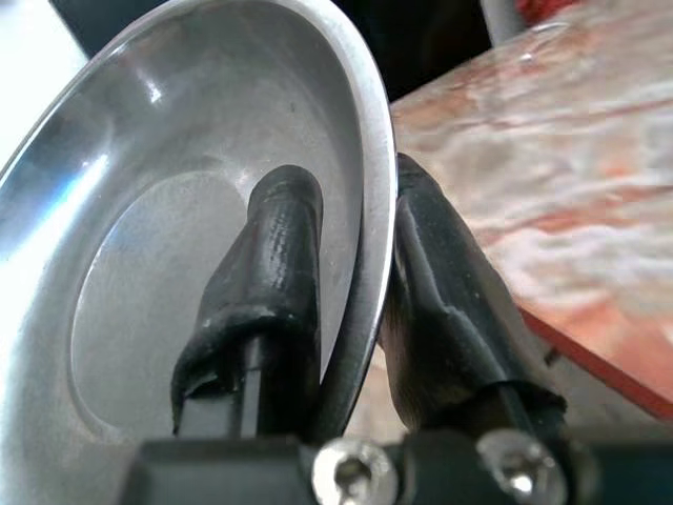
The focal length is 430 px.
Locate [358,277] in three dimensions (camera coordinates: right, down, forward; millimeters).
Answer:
(3, 5, 67)

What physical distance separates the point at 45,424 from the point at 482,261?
0.158 meters

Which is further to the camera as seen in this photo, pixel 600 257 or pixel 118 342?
pixel 600 257

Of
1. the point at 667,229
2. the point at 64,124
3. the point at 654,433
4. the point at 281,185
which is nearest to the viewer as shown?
the point at 654,433

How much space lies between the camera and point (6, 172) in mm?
179

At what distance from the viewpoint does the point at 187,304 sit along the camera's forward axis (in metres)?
0.133

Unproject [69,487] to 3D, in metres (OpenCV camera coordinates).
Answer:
(-0.080, 0.073, 0.127)

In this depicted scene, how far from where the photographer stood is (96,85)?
17.1 cm

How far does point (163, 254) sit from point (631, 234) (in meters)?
0.253

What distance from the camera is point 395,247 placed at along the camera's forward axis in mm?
66

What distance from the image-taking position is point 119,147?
18.0 centimetres

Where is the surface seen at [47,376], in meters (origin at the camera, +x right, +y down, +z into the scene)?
(-0.108, 0.049, 0.157)

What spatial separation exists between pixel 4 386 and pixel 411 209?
17.3 cm

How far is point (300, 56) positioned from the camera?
11.8cm

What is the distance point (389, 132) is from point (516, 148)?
0.384 m

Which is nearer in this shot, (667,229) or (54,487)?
(54,487)

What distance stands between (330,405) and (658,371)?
0.543 feet

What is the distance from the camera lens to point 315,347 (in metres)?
0.060

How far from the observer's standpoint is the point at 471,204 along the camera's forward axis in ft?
1.187

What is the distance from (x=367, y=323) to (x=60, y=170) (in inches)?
7.02

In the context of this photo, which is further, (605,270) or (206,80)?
(605,270)

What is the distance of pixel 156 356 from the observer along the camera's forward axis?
0.132 m

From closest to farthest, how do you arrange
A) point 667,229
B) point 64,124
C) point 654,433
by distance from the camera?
point 654,433, point 64,124, point 667,229
